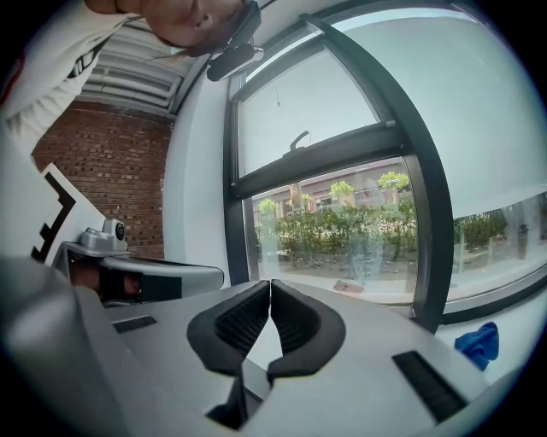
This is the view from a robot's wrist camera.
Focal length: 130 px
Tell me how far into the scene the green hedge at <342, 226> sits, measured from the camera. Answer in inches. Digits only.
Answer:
19.1
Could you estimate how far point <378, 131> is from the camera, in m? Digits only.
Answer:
0.314
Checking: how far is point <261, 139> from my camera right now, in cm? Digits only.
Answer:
69.5
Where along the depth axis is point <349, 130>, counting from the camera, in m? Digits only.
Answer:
0.406
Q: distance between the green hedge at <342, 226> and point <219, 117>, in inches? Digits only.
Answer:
42.4
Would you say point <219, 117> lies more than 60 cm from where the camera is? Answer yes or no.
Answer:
yes
